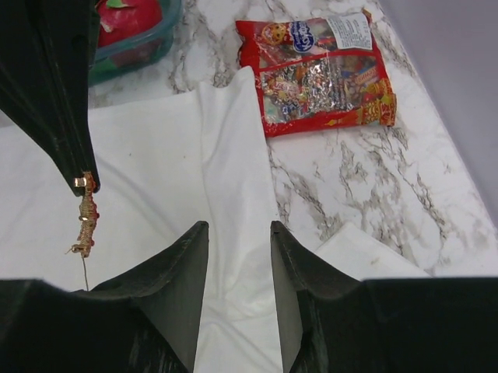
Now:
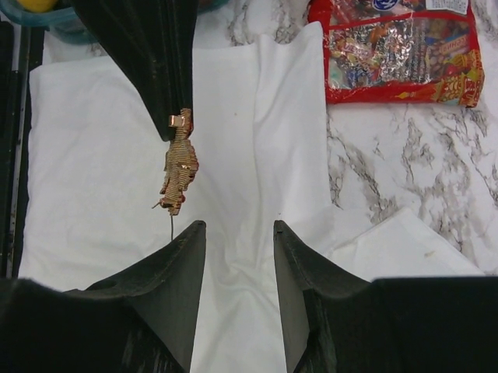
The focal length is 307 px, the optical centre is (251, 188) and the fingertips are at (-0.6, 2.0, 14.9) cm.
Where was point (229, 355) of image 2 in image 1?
out of view
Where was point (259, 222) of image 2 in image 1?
[217, 256]
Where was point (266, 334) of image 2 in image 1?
[237, 363]
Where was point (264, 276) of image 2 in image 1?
[228, 306]
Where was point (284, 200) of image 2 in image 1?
[238, 232]
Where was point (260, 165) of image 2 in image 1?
[212, 200]
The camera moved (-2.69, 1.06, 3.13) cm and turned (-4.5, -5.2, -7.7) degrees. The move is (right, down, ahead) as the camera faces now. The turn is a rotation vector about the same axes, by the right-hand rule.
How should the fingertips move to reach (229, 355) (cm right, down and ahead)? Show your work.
Same point in image 1: out of view, so can't triangulate
Depth ≈ 34.3 cm
Right of the camera ≈ -2.4 cm
Down from the camera ≈ 18.9 cm
Offset = (right, down, depth) - fingertips = (-2.4, 18.9, 34.3) - (-0.6, 2.0, 14.9) = (-1.8, 16.9, 19.4) cm
Between the fingers? no
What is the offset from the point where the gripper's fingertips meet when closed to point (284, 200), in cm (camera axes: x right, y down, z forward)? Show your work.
Same point in image 1: (238, 232)
Lens distortion: small
With the camera's turn undone = (238, 232) rotated by (4.5, 5.2, 7.7) degrees = (262, 207)
Shift in x = 262 - 284 = -22 px
Pixels from centre = 262 - 251 = 11 px
Depth = (focal length * move right - pixels from centre * move ahead) / shift = (307 * (-2.69) - 11 * 3.13) / (-22) = (-825.83 - 34.43) / (-22) = -860.26 / (-22) = 39.1 cm
Right of the camera = (x - centre x) * depth / focal length = (284 - 251) * 39.1 / 307 = 4.2 cm
Down from the camera = (y - centre y) * depth / focal length = (200 - 188) * 39.1 / 307 = 1.5 cm
Offset = (right, down, depth) - fingertips = (4.2, 1.5, 39.1) - (-0.6, 2.0, 14.9) = (4.8, -0.5, 24.2) cm
Between the fingers? no
